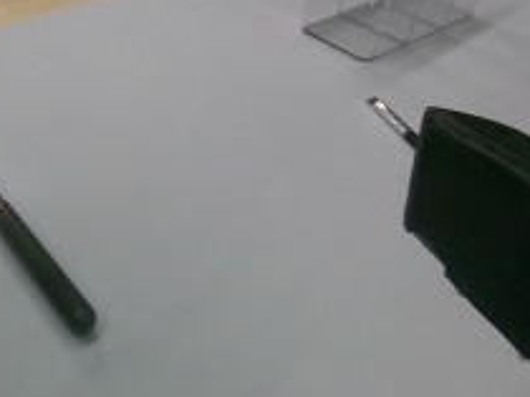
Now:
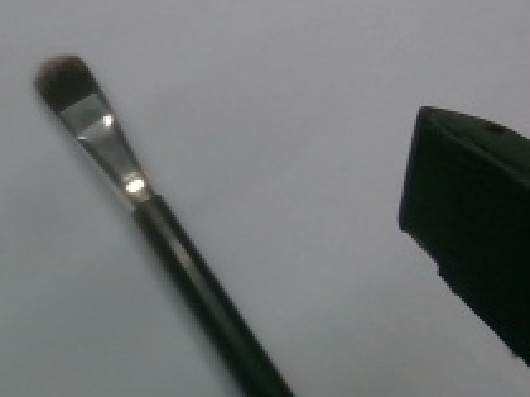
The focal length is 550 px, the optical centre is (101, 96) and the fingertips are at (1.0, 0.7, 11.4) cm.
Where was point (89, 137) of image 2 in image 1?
out of view
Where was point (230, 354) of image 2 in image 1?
[48, 290]
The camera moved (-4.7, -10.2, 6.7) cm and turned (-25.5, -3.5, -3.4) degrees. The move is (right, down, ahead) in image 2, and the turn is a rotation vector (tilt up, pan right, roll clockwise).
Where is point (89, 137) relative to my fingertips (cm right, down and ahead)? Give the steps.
Match in image 1: out of view, so can't triangulate
Depth ≈ 20.1 cm
Right of the camera = (x − centre x) × depth ÷ focal length = (89 − 101) × 20.1 ÷ 550 = -0.4 cm
Down from the camera = (y − centre y) × depth ÷ focal length = (137 − 96) × 20.1 ÷ 550 = 1.5 cm
Offset = (right, down, depth) − fingertips = (-0.4, 1.5, 20.1) − (1.0, 0.7, 11.4) = (-1.4, 0.8, 8.7) cm
Would the fingertips close on that exact spot? no
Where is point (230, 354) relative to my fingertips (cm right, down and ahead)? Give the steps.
Match in image 1: (48, 290)
Lens distortion: small
Corrected for the turn = (48, 290) rotated by (25.5, 3.5, 3.4) degrees = (80, 35)
Disparity in y = 35 − 354 = -319 px
Pixels from centre = 35 − 96 = -61 px
Depth = (focal length × move down − pixels from centre × move ahead) ÷ disparity = (550 × (-10.2) − (-61) × 6.7) ÷ (-319) = (-5610 − (-408.7)) ÷ (-319) = -5201.3 ÷ (-319) = 16.3 cm
Right of the camera = (x − centre x) × depth ÷ focal length = (230 − 101) × 16.3 ÷ 550 = 3.8 cm
Down from the camera = (y − centre y) × depth ÷ focal length = (354 − 96) × 16.3 ÷ 550 = 7.6 cm
Offset = (right, down, depth) − fingertips = (3.8, 7.6, 16.3) − (1.0, 0.7, 11.4) = (2.8, 6.9, 4.9) cm
Would the fingertips close on that exact spot? no
